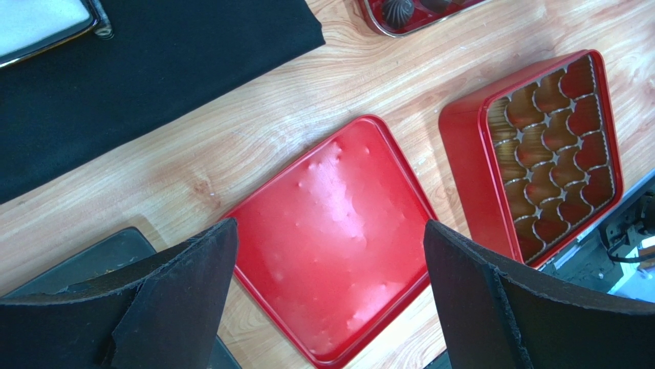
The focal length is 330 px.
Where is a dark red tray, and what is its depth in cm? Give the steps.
Position in the image: (330, 269)
Edge pixels: (262, 307), (419, 186)
Apparent size = sqrt((419 - 262)^2 + (307 - 186)^2) = 198 px
Physical size ≈ 19.0 cm
Distance from the camera = focal length * physical size / apparent size = 330 * 19.0 / 198 = 31.7 cm
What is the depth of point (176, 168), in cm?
25.4
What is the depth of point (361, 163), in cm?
31.4
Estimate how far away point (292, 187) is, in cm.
29.0
